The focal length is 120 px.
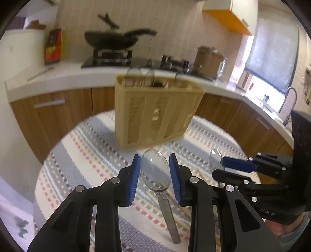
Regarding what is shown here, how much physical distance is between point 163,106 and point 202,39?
1.20 m

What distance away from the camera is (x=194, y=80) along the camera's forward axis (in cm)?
49.1

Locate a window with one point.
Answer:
[272, 58]

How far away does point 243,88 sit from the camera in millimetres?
988

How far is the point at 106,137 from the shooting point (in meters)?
0.27

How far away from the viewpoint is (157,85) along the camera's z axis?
0.827 ft

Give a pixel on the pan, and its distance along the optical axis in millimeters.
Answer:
(113, 39), 406 millimeters

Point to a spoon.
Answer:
(156, 172)

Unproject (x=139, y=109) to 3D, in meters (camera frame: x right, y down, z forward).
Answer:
(-0.027, -0.031, 0.193)

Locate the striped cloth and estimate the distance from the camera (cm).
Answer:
[82,155], 21.4 cm

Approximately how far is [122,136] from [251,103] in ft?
3.20

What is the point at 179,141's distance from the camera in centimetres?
31.0

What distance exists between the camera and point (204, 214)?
1.87 inches

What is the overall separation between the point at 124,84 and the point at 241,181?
0.800 feet

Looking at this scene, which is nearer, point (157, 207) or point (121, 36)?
point (157, 207)

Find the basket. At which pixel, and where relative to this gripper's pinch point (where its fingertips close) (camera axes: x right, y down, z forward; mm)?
(155, 112), offset (1, -63, 82)

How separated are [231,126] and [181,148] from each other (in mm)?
904

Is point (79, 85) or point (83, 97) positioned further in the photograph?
point (83, 97)

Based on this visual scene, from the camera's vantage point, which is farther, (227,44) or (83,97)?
(227,44)

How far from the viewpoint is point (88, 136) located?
0.26m

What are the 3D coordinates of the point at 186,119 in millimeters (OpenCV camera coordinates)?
(73, -22, 275)

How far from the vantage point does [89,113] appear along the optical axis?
0.41 meters
